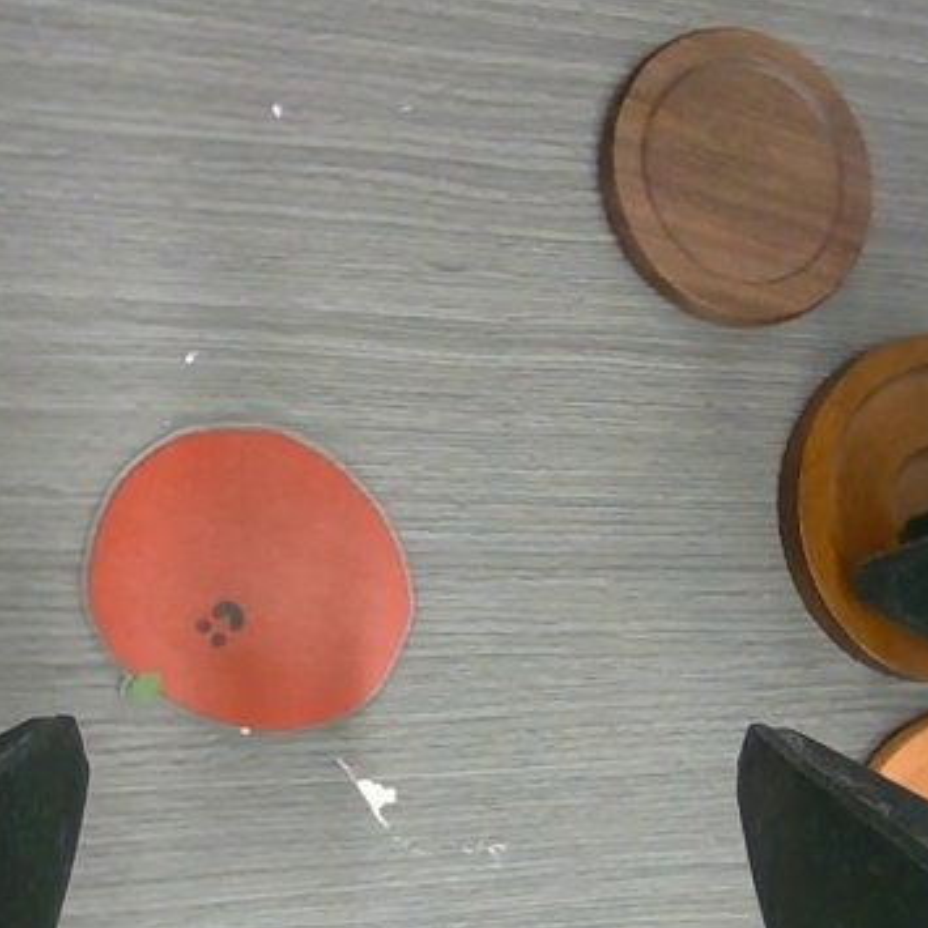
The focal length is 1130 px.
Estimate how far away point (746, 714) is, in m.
0.341
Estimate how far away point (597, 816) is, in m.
0.328
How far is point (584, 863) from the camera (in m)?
0.327
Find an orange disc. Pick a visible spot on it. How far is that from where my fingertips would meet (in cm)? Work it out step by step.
Where the fingertips would meet: at (403, 746), depth ≈ 14.9 cm
Orange disc: at (247, 589), depth ≈ 29.9 cm
Forward = object depth - fingertip depth = 29.9 - 14.9 = 15.0 cm
Right of the fingertips ≈ -4.5 cm
Down from the fingertips ≈ -2.3 cm
Straight-line distance = √(forward² + right² + down²) = √(15.0² + (-4.5)² + (-2.3)²) = 15.8 cm
